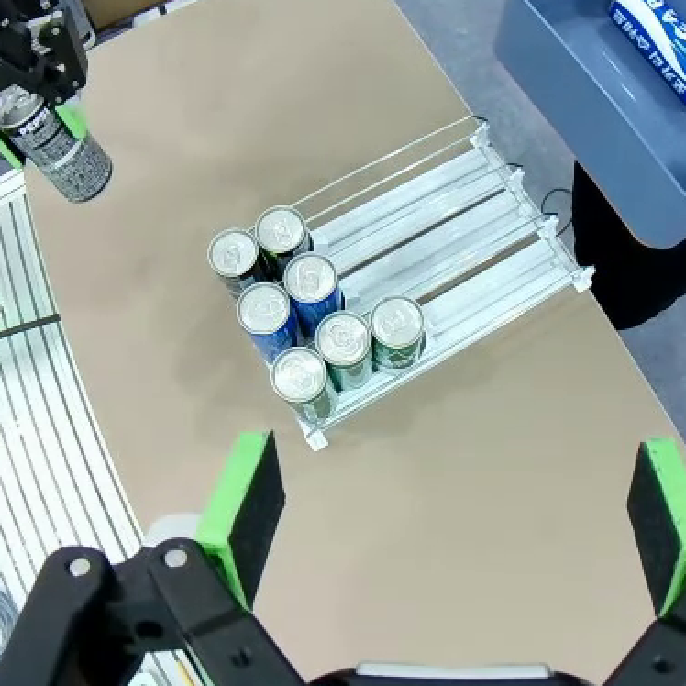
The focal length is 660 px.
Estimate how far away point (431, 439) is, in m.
0.71
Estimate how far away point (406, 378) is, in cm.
72.8
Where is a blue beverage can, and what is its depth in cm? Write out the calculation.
Location: (265, 305)
Edges: (248, 332), (291, 303)
Span in pixels = √((291 - 248)² + (332 - 303)²) = 52 px
Actual span ≈ 4.9 cm
Distance from the camera = focal length · actual span / span in pixels = 660 · 4.9 / 52 = 62.2 cm
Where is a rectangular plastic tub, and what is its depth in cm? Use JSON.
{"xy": [582, 72], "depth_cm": 52.5}
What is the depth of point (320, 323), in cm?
60.4
